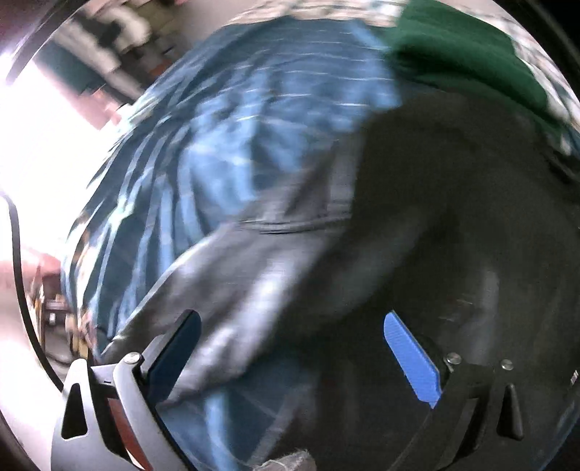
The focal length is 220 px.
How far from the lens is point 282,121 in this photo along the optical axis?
0.28 m

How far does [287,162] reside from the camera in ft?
0.85

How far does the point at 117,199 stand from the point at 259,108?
13.49 inches

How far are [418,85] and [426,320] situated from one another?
32.4 cm

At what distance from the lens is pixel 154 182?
0.33m

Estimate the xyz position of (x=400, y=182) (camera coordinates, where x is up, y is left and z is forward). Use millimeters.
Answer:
(62, -108, 194)

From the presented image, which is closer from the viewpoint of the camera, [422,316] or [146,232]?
[422,316]

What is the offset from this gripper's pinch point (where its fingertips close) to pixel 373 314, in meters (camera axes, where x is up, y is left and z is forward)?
(-0.028, -0.076, 0.055)

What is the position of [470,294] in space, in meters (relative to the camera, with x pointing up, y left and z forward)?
(-0.048, -0.177, 0.162)

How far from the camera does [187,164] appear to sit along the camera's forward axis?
315 millimetres

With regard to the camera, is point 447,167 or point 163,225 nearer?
point 447,167

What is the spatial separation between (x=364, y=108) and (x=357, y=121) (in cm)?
2.8

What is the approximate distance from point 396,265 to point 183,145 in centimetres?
38.0

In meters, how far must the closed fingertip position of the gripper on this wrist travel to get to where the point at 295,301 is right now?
0.06

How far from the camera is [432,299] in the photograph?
17.5 centimetres

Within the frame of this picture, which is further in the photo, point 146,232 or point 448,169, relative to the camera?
point 146,232

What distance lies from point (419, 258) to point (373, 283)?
0.06 m

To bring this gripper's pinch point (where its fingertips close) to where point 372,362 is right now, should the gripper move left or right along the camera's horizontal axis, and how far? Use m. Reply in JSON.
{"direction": "right", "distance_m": 0.075}

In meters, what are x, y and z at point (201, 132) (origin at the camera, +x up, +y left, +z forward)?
(0.196, 0.156, 0.327)

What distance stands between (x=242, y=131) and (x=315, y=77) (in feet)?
0.51

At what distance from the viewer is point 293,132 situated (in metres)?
0.27

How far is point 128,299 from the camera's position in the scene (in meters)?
0.27

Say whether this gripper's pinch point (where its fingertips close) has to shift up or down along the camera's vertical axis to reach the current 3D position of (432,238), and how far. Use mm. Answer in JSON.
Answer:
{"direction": "up", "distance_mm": 41}

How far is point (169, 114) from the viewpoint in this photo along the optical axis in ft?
1.22

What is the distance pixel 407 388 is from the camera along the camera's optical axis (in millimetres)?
156
